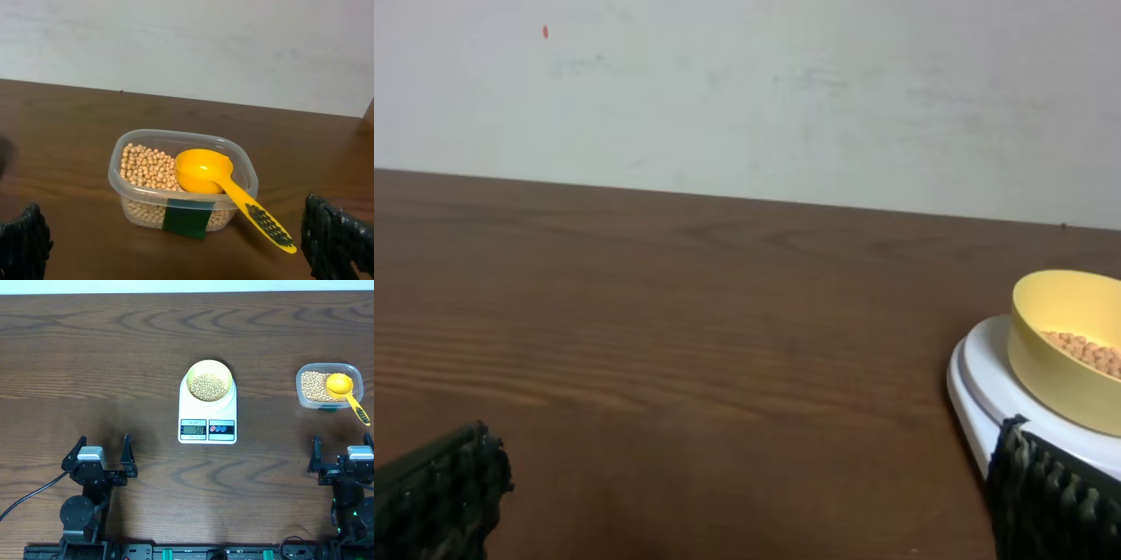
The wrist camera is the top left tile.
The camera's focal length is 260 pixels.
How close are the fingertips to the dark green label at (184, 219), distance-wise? Approximately 18 centimeters.
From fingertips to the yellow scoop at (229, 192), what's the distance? Approximately 16 centimeters.
